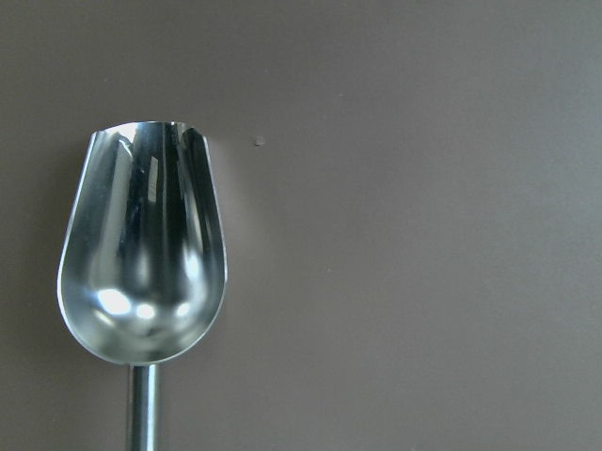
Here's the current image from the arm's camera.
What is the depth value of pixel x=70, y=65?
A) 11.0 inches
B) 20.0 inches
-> A
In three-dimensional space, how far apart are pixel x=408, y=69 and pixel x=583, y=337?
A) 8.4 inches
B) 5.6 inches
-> A
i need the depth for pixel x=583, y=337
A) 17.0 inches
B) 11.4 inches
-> B
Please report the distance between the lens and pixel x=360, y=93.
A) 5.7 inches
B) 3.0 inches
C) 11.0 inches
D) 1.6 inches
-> C
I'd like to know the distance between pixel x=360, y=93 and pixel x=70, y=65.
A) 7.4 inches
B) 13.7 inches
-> A
